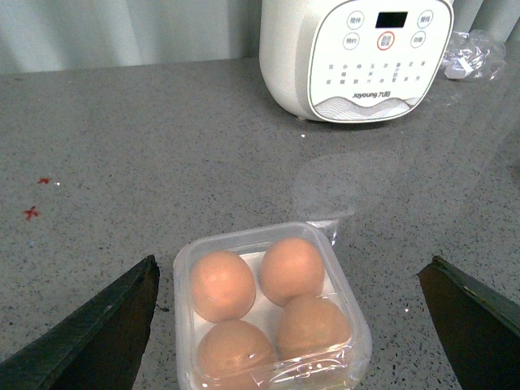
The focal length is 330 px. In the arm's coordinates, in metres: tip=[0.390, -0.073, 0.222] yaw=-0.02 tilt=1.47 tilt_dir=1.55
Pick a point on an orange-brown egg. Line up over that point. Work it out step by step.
Orange-brown egg: at (236, 347)
Going straight down, the gripper lands at: (282, 383)
Gap right in the image ≈ -0.021 m
Gap up in the image ≈ 0.013 m
Image right, in the arm's axes = (cos(yaw), sin(yaw)) = (cos(-0.02), sin(-0.02)) = (1.000, -0.020)
Image up, in the arm's axes = (-sin(yaw), cos(yaw)) = (0.020, 1.000)
Move = gap right × image right + gap up × image up = -0.021 × (1.000, -0.020) + 0.013 × (0.020, 1.000) = (-0.021, 0.013) m
Target = tip + move = (0.390, -0.073) + (-0.021, 0.013) = (0.369, -0.060) m
Distance to move = √((-0.021)² + 0.013²) = 0.025 m
Already lined up (within 0.02 m)? 0.025 ≥ 0.02, so no
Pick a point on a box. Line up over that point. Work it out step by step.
Box: at (347, 361)
Going straight down, the gripper lands at: (282, 383)
Gap right in the image ≈ 0.032 m
Gap up in the image ≈ 0.010 m
Image right, in the arm's axes = (cos(yaw), sin(yaw)) = (cos(-0.02), sin(-0.02)) = (1.000, -0.020)
Image up, in the arm's axes = (-sin(yaw), cos(yaw)) = (0.020, 1.000)
Move = gap right × image right + gap up × image up = 0.032 × (1.000, -0.020) + 0.010 × (0.020, 1.000) = (0.032, 0.009) m
Target = tip + move = (0.390, -0.073) + (0.032, 0.009) = (0.422, -0.064) m
Distance to move = √(0.032² + 0.009²) = 0.033 m
Already lined up (within 0.02 m)? 0.033 ≥ 0.02, so no
